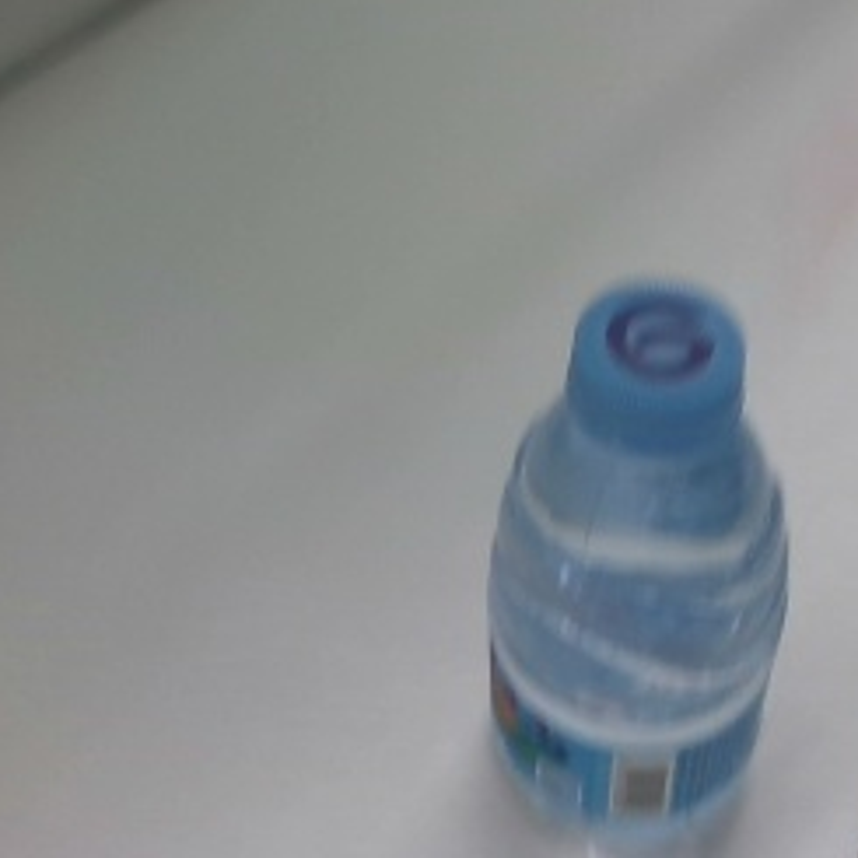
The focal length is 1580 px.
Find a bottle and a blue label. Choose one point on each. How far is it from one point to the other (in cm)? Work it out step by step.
Bottle: pixel (646, 537), depth ≈ 30.3 cm
Blue label: pixel (628, 786), depth ≈ 34.5 cm
Gap across the image ≈ 6.2 cm
Depth gap = 34.5 − 30.3 = 4.2 cm
Straight-line distance = √(gap across the image² + depth gap²) = √(6.2² + 4.2²) = 7.5 cm
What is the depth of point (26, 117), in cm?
57.0
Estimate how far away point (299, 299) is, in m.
0.507
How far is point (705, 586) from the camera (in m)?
0.307
